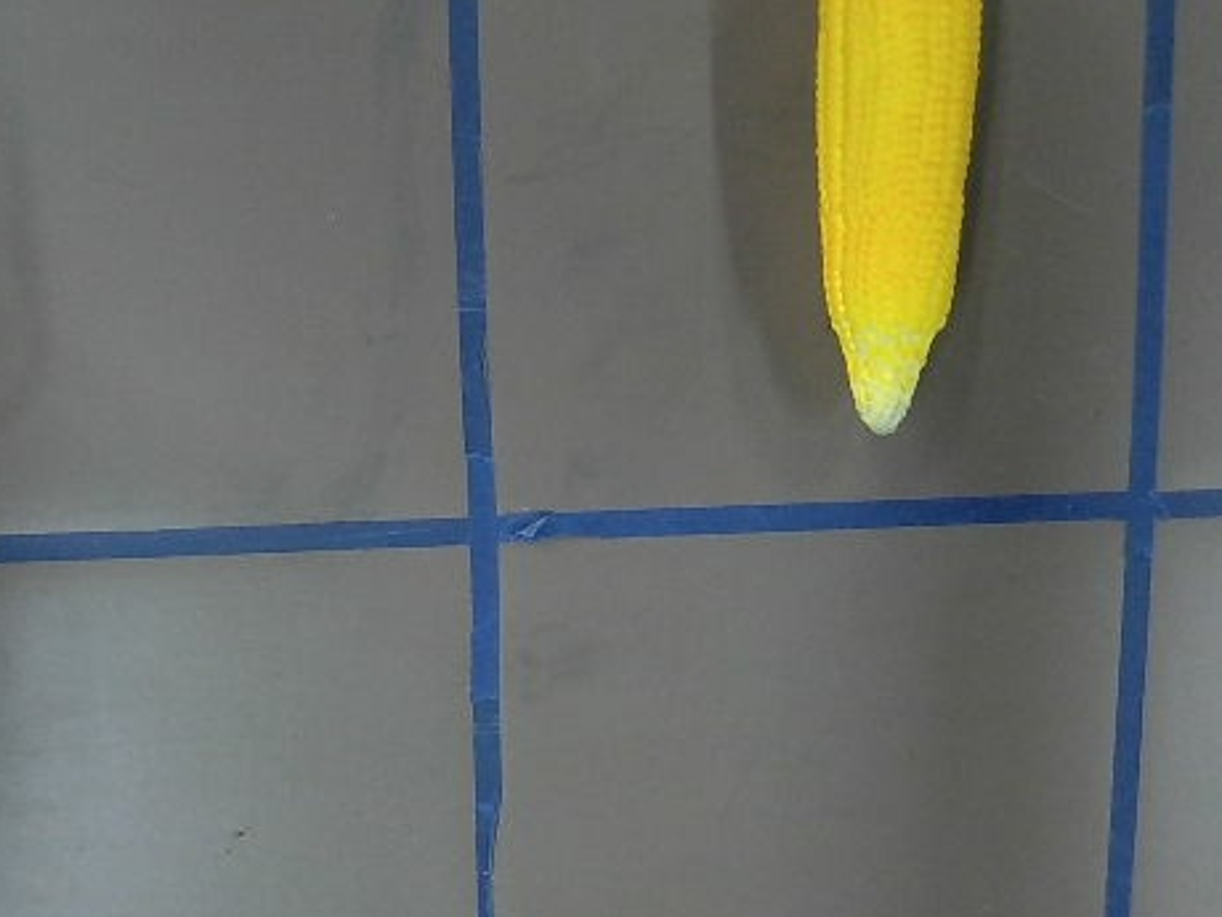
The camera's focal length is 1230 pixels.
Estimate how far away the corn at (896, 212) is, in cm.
37.5
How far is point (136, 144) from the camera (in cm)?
41.4
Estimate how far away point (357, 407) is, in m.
0.43
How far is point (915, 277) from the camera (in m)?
0.39
